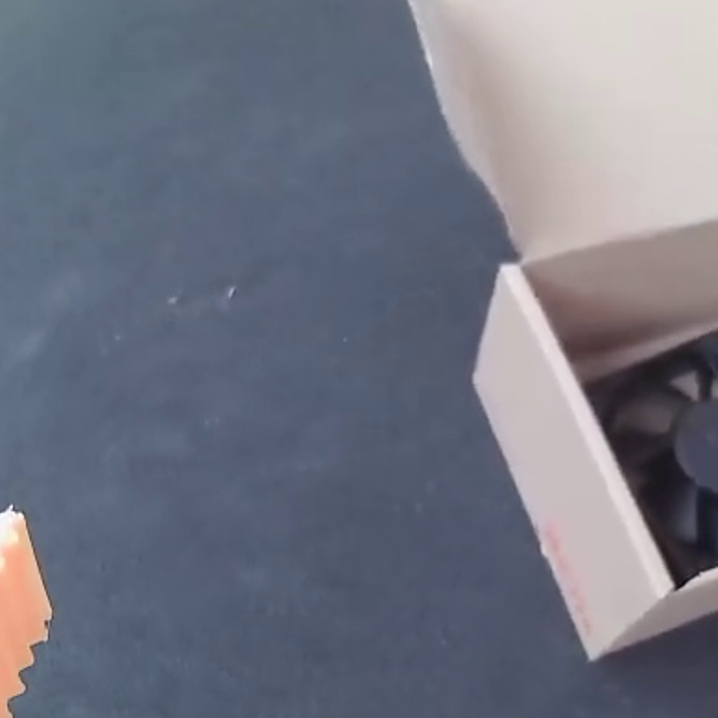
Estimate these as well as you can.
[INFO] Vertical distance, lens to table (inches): 14.4
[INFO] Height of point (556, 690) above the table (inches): 0.0
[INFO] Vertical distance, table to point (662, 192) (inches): 3.9
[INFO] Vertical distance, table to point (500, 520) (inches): 0.0
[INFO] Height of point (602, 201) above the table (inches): 3.9
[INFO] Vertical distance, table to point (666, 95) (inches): 4.2
